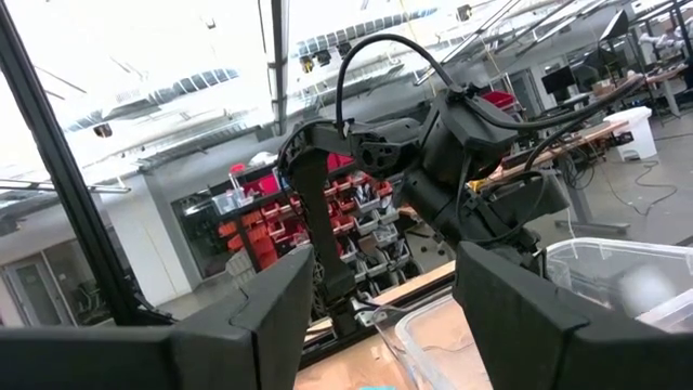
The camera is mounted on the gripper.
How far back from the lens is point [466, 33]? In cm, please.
466.9cm
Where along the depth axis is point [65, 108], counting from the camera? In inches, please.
138.3in
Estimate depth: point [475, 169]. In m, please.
0.313m
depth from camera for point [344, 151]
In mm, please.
463mm
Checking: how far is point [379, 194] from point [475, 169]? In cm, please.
212.1cm
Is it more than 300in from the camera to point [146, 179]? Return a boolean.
False
